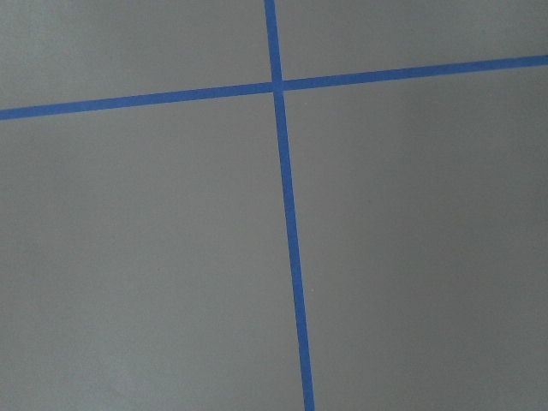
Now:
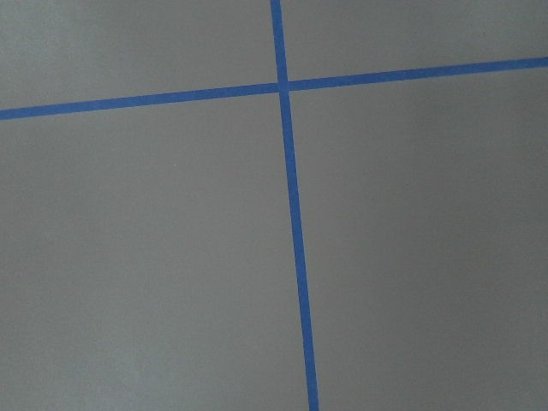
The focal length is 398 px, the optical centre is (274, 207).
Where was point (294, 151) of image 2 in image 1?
[288, 153]
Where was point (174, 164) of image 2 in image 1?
[166, 167]
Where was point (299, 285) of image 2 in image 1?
[294, 289]
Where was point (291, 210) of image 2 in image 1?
[286, 212]
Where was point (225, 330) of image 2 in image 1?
[220, 335]
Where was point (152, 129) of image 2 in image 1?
[143, 131]
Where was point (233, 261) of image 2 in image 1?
[227, 265]
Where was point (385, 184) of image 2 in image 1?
[382, 186]
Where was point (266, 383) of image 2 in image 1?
[262, 388]
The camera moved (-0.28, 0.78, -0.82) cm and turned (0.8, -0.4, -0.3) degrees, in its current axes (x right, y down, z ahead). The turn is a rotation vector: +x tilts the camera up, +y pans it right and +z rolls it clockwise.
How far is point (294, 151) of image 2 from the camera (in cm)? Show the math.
In image 1: (288, 153)
Lens distortion: small
Corrected for the turn = (288, 153) rotated by (-0.8, 0.4, 0.3) degrees = (291, 159)
Disparity in y = 159 − 151 = 8 px, too small to triangulate
Depth by eye ≈ 39.9 cm
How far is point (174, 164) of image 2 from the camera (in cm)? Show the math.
In image 1: (166, 167)
Lens distortion: small
Corrected for the turn = (166, 167) rotated by (-0.8, 0.4, 0.3) degrees = (169, 172)
Disparity in y = 172 − 164 = 8 px, too small to triangulate
Depth by eye ≈ 40.1 cm
